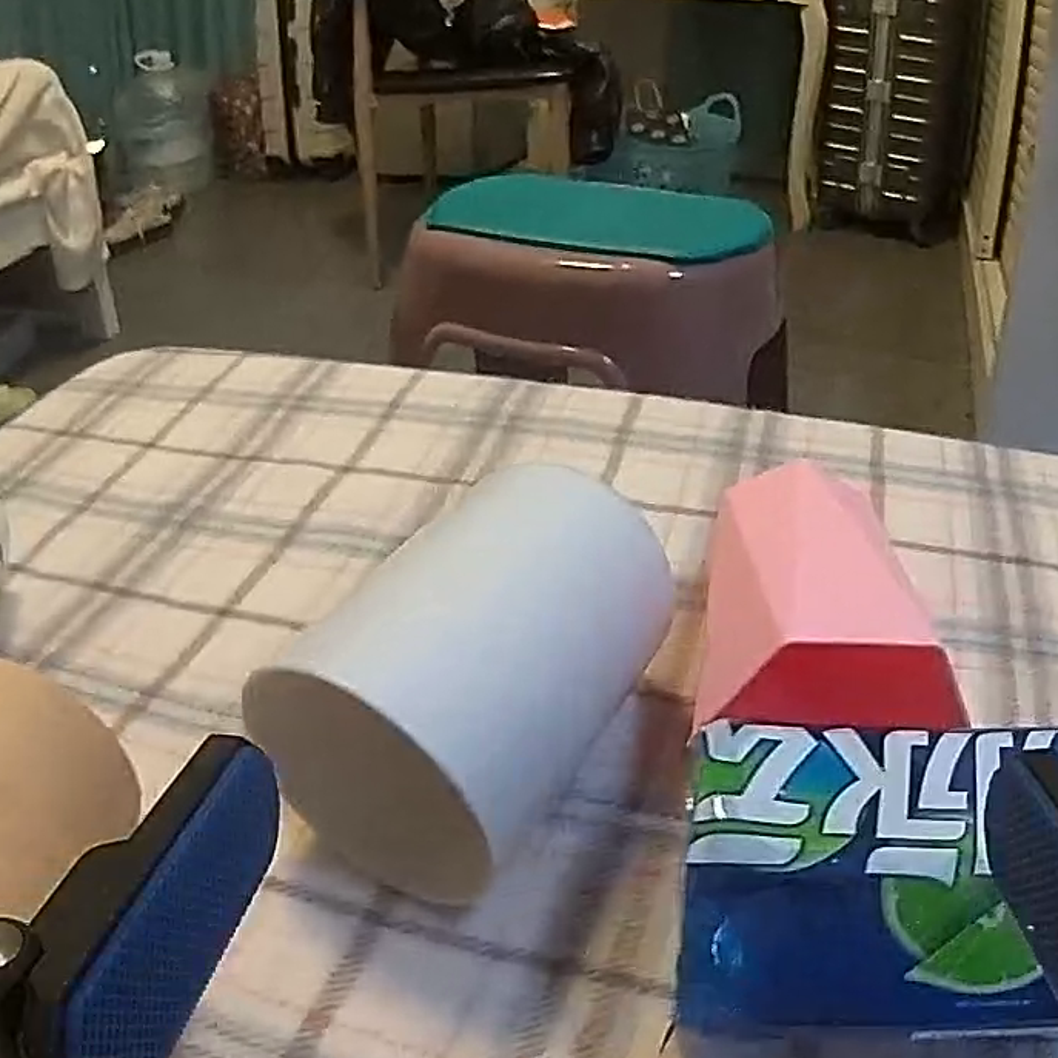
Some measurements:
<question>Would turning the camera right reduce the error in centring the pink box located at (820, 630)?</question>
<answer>yes</answer>
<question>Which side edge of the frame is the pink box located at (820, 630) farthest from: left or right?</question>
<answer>left</answer>
